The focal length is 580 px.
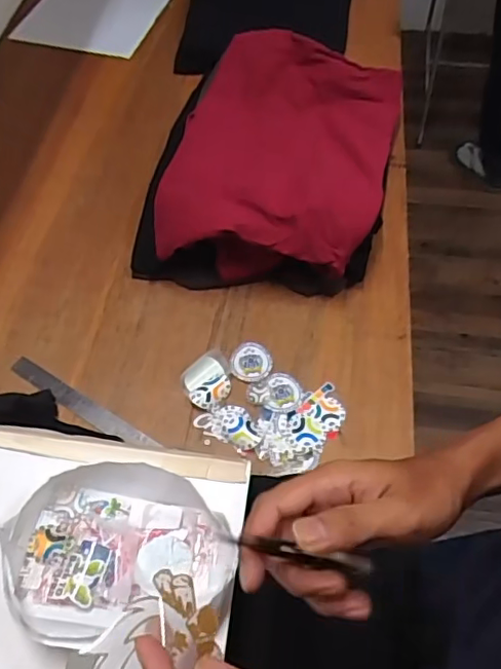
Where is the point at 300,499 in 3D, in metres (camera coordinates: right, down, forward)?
(0.028, 0.094, 0.323)

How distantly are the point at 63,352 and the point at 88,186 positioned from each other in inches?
14.73

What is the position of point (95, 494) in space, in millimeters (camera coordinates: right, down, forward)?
(-152, 158, 561)

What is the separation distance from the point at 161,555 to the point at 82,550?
0.235 feet

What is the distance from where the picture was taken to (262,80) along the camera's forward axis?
1088 mm

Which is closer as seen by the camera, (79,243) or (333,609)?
(333,609)

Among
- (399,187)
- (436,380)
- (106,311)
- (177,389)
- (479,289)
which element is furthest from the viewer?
(479,289)

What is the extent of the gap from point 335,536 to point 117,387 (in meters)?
0.565

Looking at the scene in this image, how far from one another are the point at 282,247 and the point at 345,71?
44.1 centimetres

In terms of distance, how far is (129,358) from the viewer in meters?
0.838

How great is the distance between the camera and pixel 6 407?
2.566 feet

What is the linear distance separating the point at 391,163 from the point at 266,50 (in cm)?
31.1

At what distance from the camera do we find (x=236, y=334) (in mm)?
860

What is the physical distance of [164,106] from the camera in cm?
121.7

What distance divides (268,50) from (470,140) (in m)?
1.475

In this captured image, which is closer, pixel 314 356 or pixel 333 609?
pixel 333 609

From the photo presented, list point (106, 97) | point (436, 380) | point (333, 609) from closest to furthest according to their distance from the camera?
point (333, 609) → point (106, 97) → point (436, 380)

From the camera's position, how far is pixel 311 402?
31.67 inches

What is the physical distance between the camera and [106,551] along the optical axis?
1.714 feet

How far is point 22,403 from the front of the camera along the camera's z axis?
784 millimetres

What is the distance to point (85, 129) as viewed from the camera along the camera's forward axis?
1160 mm

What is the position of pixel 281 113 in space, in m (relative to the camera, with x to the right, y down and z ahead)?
(0.056, -0.397, 1.070)

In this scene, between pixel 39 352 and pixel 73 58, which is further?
pixel 73 58
